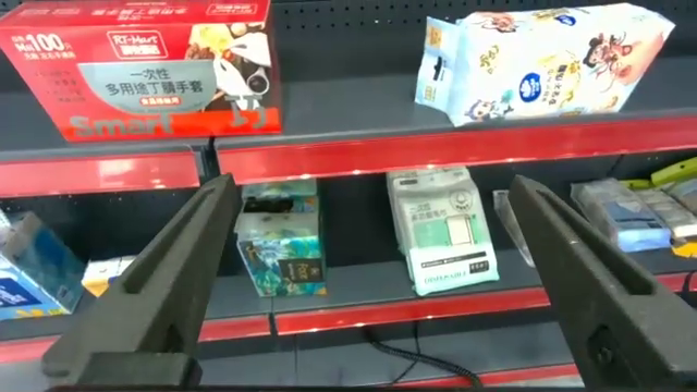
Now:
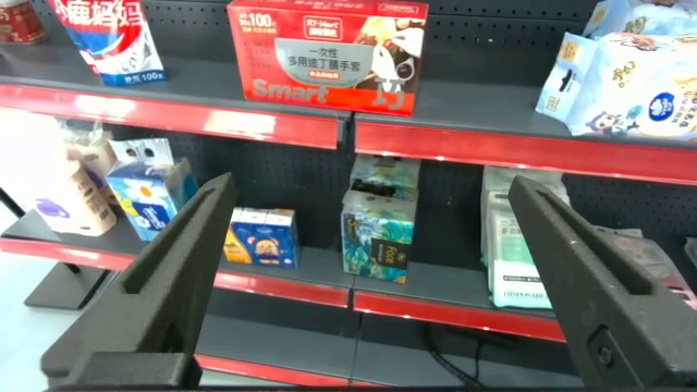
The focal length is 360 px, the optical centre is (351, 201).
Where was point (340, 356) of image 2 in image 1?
[280, 373]
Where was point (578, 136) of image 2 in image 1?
[461, 127]
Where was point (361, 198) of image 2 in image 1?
[255, 221]
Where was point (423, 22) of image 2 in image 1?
[262, 24]
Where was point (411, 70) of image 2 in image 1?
[265, 82]
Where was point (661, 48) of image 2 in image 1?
[520, 27]
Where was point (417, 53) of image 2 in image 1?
[267, 62]
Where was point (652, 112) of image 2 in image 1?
[523, 94]
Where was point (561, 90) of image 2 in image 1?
[435, 79]
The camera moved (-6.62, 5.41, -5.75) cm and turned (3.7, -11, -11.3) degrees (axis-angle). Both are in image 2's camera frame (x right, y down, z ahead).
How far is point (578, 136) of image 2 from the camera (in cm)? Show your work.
Same point in image 1: (461, 127)
Lens distortion: small
Without the rotation = (461, 127) rotated by (-3.7, 11, 11.3) degrees = (552, 177)
Disparity in y = 177 − 136 = 41 px
Pixels from centre = 177 − 201 = -24 px
Depth = (focal length × move down − pixels from centre × move ahead) ÷ disparity = (360 × 5.41 − (-24) × (-5.75)) ÷ 41 = (1947.6 − 138) ÷ 41 = 1809.6 ÷ 41 = 44.1 cm
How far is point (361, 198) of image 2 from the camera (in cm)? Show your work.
Same point in image 1: (255, 221)
Lens distortion: small
Without the rotation = (255, 221) rotated by (-3.7, 11, 11.3) degrees = (321, 231)
Disparity in x = 321 − 361 = -40 px
Pixels from centre = 321 − 351 = -30 px
Depth = (focal length × move right − pixels from centre × move ahead) ÷ disparity = (360 × (-6.62) − (-30) × (-5.75)) ÷ (-40) = (-2383.2 − 172.5) ÷ (-40) = -2555.7 ÷ (-40) = 63.9 cm
